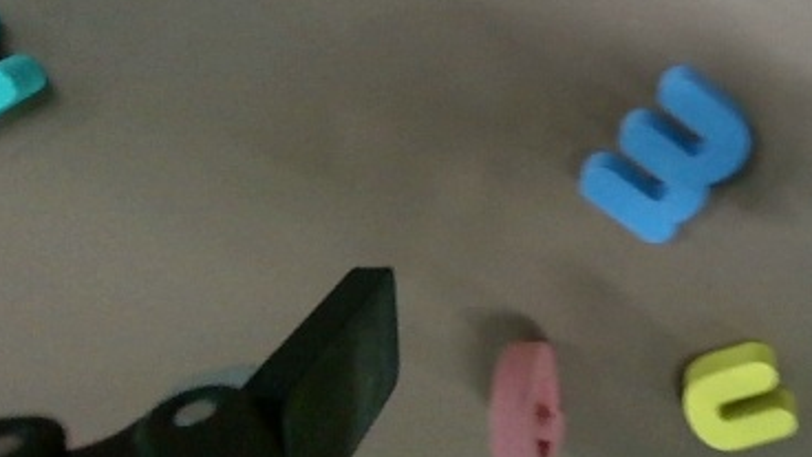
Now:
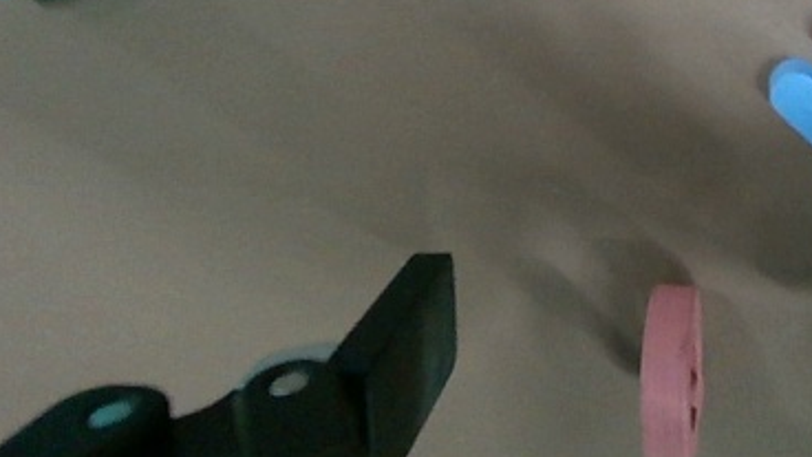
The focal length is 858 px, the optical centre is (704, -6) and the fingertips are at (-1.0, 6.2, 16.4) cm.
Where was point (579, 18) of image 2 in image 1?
[423, 130]
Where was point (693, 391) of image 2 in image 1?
[545, 428]
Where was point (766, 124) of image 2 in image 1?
[582, 206]
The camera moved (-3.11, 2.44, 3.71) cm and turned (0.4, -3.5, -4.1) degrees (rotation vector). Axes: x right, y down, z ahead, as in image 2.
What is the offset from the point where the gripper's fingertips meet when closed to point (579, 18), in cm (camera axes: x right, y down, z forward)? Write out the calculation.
In image 1: (423, 130)
Lens distortion: small
With the camera's turn undone = (423, 130) rotated by (-0.4, 3.5, 4.1) degrees = (471, 115)
Disparity in x = 471 - 579 = -108 px
Pixels from centre = 471 - 704 = -233 px
Depth = (focal length × move right - pixels from centre × move ahead) / disparity = (858 × (-3.11) - (-233) × 3.71) / (-108) = (-2668.38 - (-864.43)) / (-108) = -1803.95 / (-108) = 16.7 cm
Right of the camera = (x - centre x) × depth / focal length = (579 - 704) × 16.7 / 858 = -2.4 cm
Down from the camera = (y - centre y) × depth / focal length = (18 - (-6)) × 16.7 / 858 = 0.5 cm
From the fingertips = (right, down, depth) - fingertips = (-2.4, 0.5, 16.7) - (-1.0, 6.2, 16.4) = (-1.4, -5.7, 0.3) cm
Would closing now pinch that exact spot? no
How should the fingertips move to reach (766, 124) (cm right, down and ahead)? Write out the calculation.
In image 1: (582, 206)
Lens distortion: small
With the camera's turn undone = (582, 206) rotated by (-0.4, 3.5, 4.1) degrees = (620, 203)
Disparity in x = 620 - 766 = -146 px
Pixels from centre = 620 - 704 = -84 px
Depth = (focal length × move right - pixels from centre × move ahead) / disparity = (858 × (-3.11) - (-84) × 3.71) / (-146) = (-2668.38 - (-311.64)) / (-146) = -2356.74 / (-146) = 16.1 cm
Right of the camera = (x - centre x) × depth / focal length = (766 - 704) × 16.1 / 858 = 1.2 cm
Down from the camera = (y - centre y) × depth / focal length = (124 - (-6)) × 16.1 / 858 = 2.4 cm
From the fingertips = (right, down, depth) - fingertips = (1.2, 2.4, 16.1) - (-1.0, 6.2, 16.4) = (2.2, -3.8, -0.3) cm
Would closing now pinch that exact spot? no
